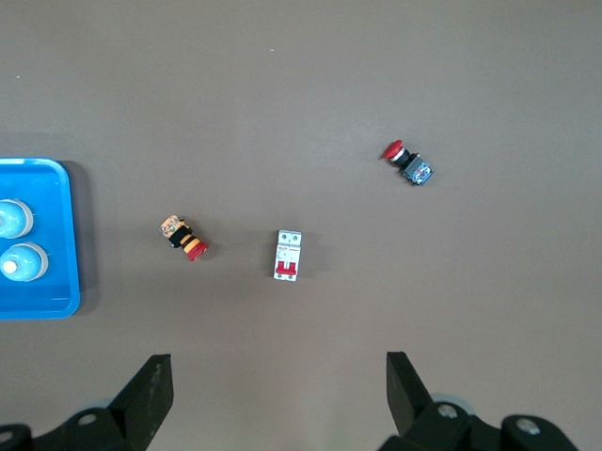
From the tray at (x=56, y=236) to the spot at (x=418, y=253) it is 0.613 m.
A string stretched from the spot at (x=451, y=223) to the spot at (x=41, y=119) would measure 0.696 m.
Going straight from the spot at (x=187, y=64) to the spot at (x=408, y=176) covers 0.396 m.
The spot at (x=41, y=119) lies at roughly 0.582 m from the camera.
